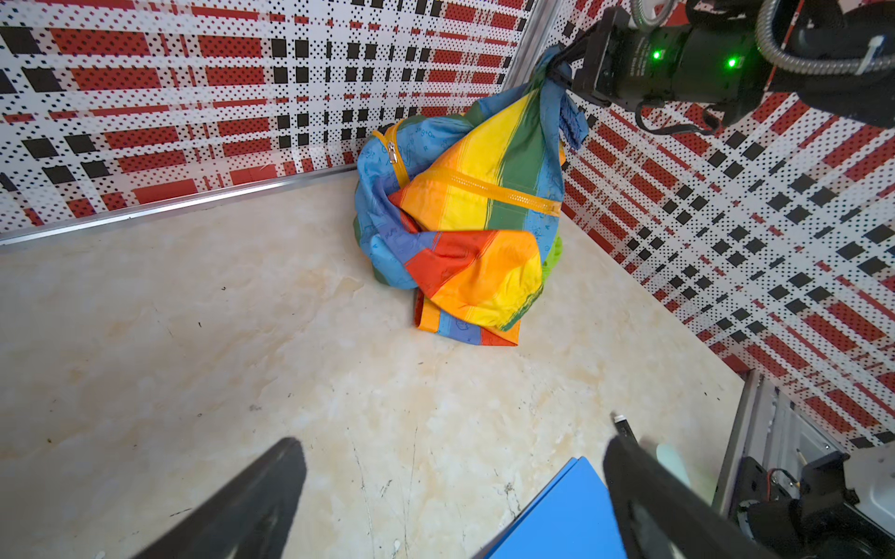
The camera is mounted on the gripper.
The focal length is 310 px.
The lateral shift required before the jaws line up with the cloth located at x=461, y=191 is 1.6 centimetres right.
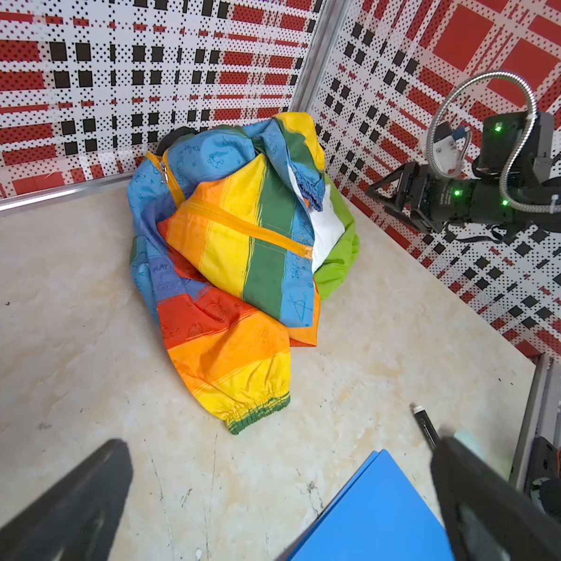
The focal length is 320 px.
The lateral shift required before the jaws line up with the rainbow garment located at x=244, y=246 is 4.0 centimetres left.
